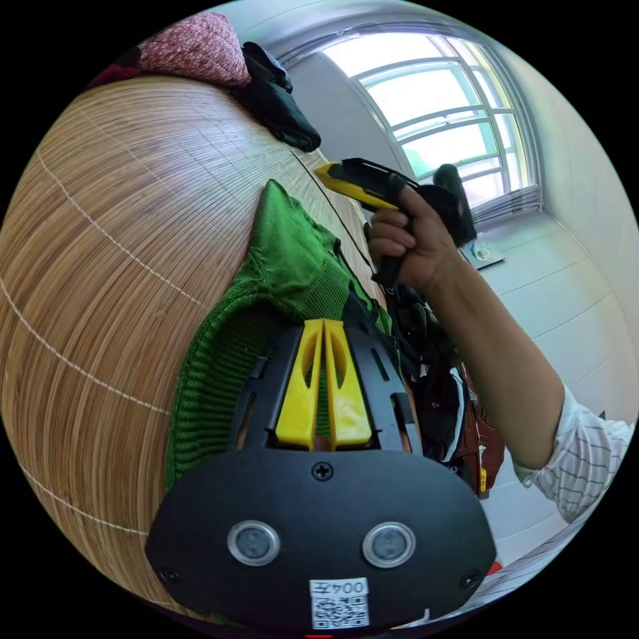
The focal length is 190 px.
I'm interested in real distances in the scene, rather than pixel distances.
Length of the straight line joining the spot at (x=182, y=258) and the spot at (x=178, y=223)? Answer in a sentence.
The distance is about 4.7 centimetres.
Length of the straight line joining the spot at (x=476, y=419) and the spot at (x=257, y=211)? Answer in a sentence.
The distance is about 199.5 centimetres.
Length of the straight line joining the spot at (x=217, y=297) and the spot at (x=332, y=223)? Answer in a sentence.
The distance is about 47.1 centimetres.
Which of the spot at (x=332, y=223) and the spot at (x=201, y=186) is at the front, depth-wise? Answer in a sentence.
It looks like the spot at (x=201, y=186) is nearer.
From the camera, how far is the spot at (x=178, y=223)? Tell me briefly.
Estimated at 14.8 centimetres.
